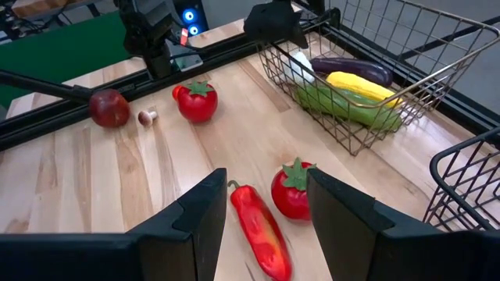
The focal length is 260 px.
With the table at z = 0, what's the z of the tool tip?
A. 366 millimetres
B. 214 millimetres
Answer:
B. 214 millimetres
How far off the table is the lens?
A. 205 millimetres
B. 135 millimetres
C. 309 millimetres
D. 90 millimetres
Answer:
C. 309 millimetres
